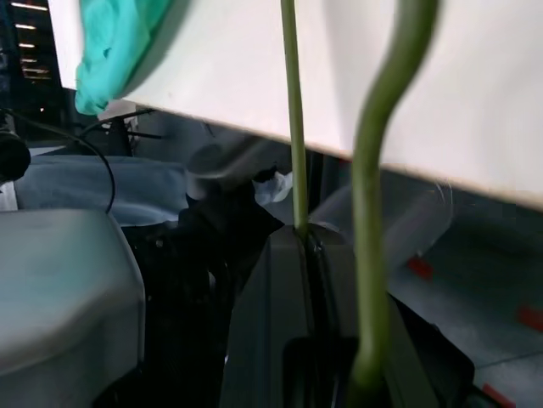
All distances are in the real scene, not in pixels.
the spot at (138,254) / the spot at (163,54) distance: 17.3 cm
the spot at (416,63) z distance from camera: 6.3 cm
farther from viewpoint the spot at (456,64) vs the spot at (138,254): the spot at (138,254)
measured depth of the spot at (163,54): 21.8 cm
